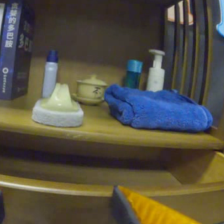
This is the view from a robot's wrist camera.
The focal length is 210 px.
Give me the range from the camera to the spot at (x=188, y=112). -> I'd estimate 13.9 inches.
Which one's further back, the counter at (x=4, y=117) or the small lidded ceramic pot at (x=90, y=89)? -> The small lidded ceramic pot is further.
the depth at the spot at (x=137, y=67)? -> Somewhere near 21.5 inches.
